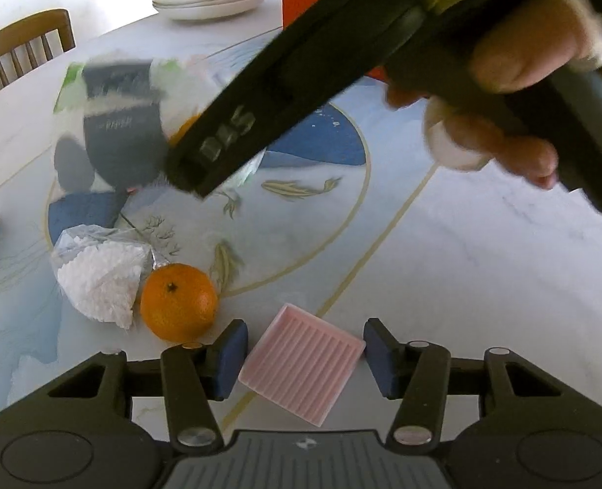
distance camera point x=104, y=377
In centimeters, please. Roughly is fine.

8

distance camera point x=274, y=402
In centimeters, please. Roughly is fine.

14

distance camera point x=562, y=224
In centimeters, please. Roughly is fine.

22

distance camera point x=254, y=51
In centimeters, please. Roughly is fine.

39

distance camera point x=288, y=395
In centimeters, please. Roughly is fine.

14

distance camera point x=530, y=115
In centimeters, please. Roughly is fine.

10

